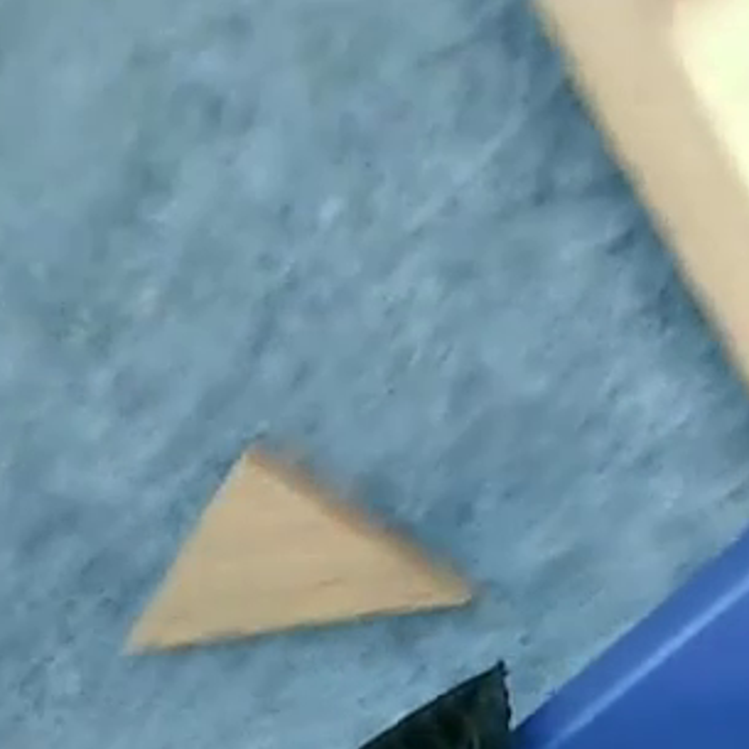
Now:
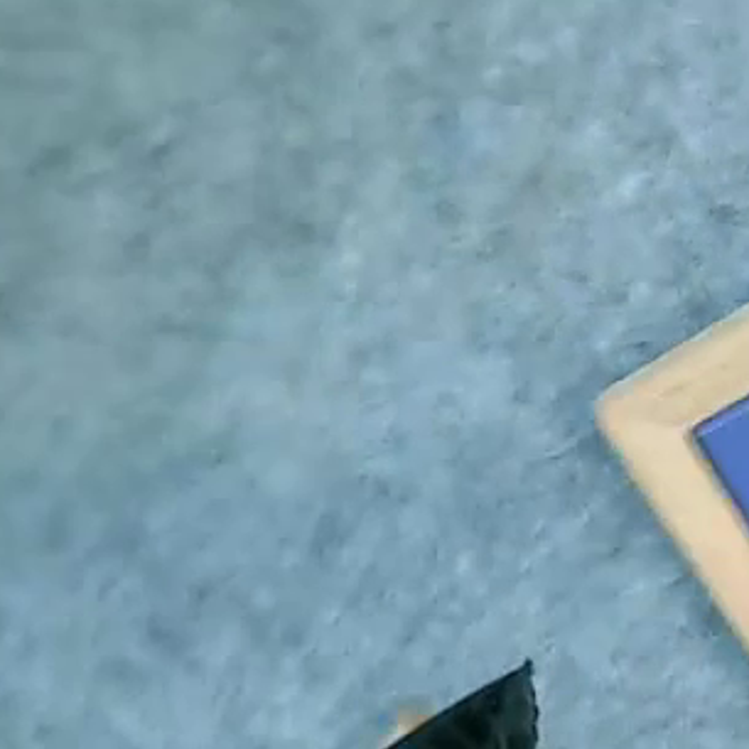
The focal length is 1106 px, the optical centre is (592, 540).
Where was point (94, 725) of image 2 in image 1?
out of view
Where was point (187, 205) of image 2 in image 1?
out of view
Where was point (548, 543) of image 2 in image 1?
[446, 194]
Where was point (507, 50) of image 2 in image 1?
out of view
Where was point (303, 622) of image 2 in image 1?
[111, 316]
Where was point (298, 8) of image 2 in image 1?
out of view
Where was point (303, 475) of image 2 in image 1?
[96, 83]
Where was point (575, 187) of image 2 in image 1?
out of view
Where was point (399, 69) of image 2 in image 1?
out of view
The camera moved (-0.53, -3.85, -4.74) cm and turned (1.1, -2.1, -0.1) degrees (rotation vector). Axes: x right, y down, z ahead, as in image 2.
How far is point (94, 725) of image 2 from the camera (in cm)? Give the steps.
Match in image 1: out of view, so can't triangulate
Estimated depth ≈ 19.5 cm
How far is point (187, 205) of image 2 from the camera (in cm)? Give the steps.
Match in image 1: out of view, so can't triangulate
Estimated depth ≈ 15.8 cm
